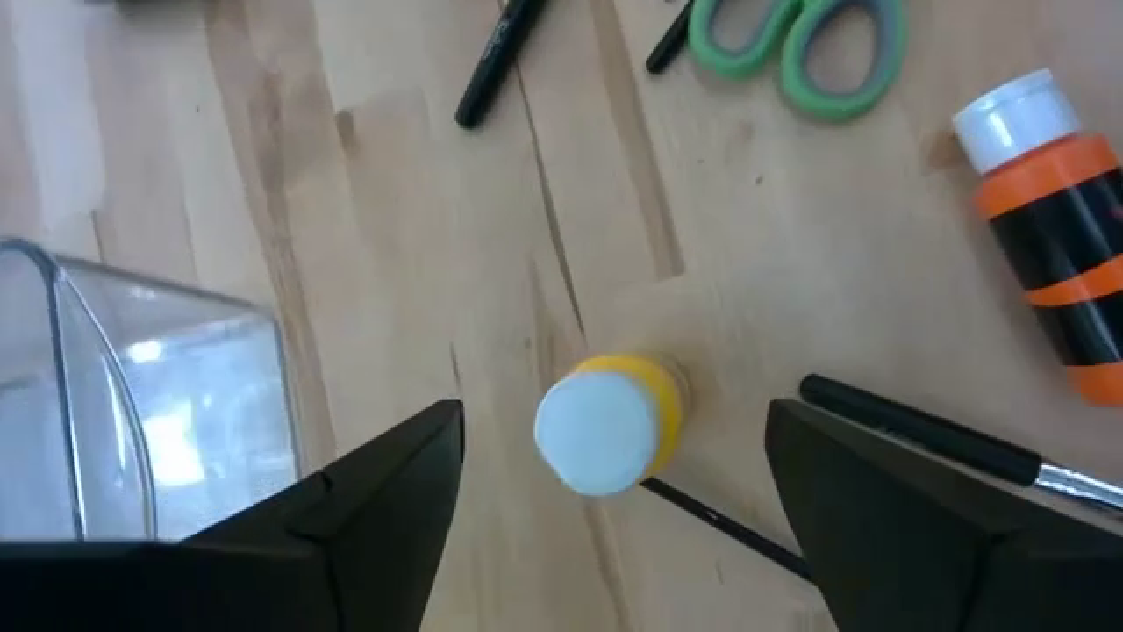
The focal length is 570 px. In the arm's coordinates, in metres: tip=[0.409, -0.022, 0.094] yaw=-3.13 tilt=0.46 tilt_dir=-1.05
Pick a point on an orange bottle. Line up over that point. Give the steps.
Orange bottle: at (1050, 190)
Going straight down, the gripper lands at: (625, 415)
Gap right in the picture ≈ 0.113 m
Gap up in the picture ≈ 0.059 m
Picture right, in the arm's axes = (cos(yaw), sin(yaw)) = (cos(-3.13), sin(-3.13)) = (-1.000, -0.012)
Picture up, in the arm's axes = (-sin(yaw), cos(yaw)) = (0.012, -1.000)
Move = gap right × picture right + gap up × picture up = 0.113 × (-1.000, -0.012) + 0.059 × (0.012, -1.000) = (-0.112, -0.060) m
Target = tip + move = (0.409, -0.022) + (-0.112, -0.060) = (0.297, -0.082) m
Distance to move = √((-0.112)² + (-0.060)²) = 0.127 m
Lined up before moving (within 0.02 m)? 0.127 ≥ 0.02, so no
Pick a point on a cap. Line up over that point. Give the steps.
Cap: at (1020, 116)
Going straight down, the gripper lands at: (625, 415)
Gap right in the picture ≈ 0.107 m
Gap up in the picture ≈ 0.082 m
Picture right, in the arm's axes = (cos(yaw), sin(yaw)) = (cos(-3.13), sin(-3.13)) = (-1.000, -0.012)
Picture up, in the arm's axes = (-sin(yaw), cos(yaw)) = (0.012, -1.000)
Move = gap right × picture right + gap up × picture up = 0.107 × (-1.000, -0.012) + 0.082 × (0.012, -1.000) = (-0.106, -0.083) m
Target = tip + move = (0.409, -0.022) + (-0.106, -0.083) = (0.303, -0.105) m
Distance to move = √((-0.106)² + (-0.083)²) = 0.135 m
Lined up before moving (within 0.02 m)? 0.135 ≥ 0.02, so no
